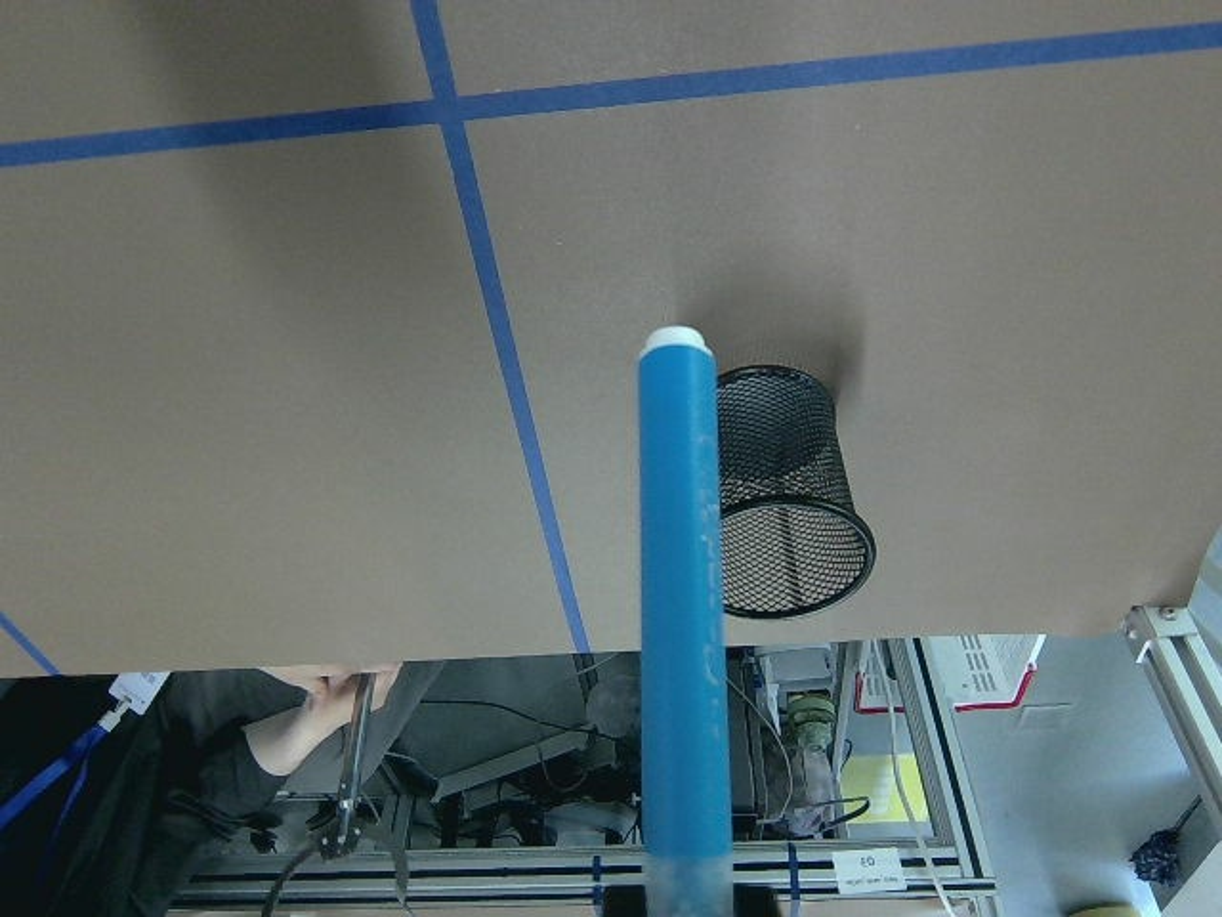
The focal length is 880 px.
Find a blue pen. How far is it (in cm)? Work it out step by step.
Position in the image: (684, 726)
Opposite edges: (641, 623), (720, 621)
Apparent span = sqrt((720 - 641)^2 + (623 - 621)^2) = 79 px
True span ≈ 1.3 cm
Distance = focal length * true span / apparent span = 880 * 1.3 / 79 = 14.5 cm
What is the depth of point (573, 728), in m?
2.124
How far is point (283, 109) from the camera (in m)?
0.360
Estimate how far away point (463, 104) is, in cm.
35.8
